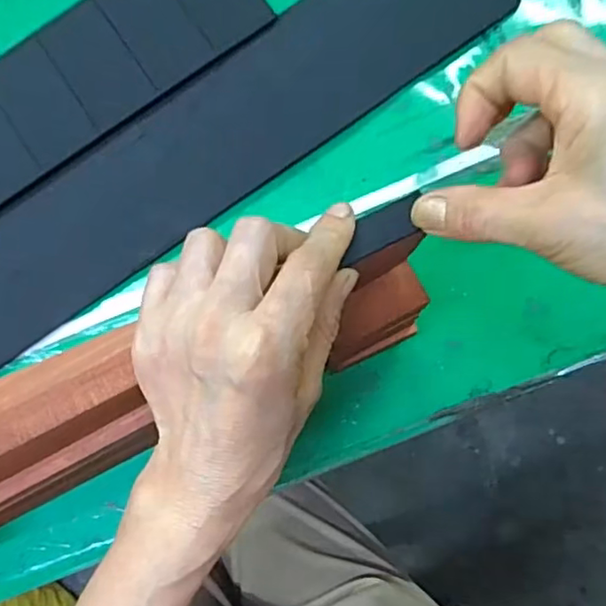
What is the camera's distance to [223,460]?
0.221 m

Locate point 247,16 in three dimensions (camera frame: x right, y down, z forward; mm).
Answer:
(-43, -198, 464)

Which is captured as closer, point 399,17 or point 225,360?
point 225,360

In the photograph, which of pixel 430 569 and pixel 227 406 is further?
pixel 430 569

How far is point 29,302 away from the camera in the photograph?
0.424 meters

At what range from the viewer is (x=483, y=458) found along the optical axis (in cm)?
105.3

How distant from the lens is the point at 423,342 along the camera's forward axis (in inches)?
16.30

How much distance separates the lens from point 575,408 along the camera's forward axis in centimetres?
107.4

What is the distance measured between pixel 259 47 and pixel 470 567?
0.874 meters

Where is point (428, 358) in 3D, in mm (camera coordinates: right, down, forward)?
(79, 39, 411)

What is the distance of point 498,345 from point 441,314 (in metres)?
0.040

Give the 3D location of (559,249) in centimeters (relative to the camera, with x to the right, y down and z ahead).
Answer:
(8.5, -1.6, 22.6)

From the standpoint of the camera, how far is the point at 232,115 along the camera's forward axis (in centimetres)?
46.4

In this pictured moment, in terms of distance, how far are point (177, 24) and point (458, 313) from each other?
0.284 metres

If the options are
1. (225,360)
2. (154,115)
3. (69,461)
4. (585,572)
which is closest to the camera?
(225,360)

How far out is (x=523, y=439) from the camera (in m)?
1.064

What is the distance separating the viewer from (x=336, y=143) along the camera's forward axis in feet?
1.490

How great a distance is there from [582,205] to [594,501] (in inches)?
38.55

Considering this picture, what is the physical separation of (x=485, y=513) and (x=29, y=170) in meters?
0.893

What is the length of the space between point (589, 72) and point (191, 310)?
0.493ft

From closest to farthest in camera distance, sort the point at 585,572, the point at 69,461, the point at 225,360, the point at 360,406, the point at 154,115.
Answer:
the point at 225,360 < the point at 69,461 < the point at 360,406 < the point at 154,115 < the point at 585,572

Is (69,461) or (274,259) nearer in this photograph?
(274,259)

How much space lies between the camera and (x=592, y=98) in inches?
8.65
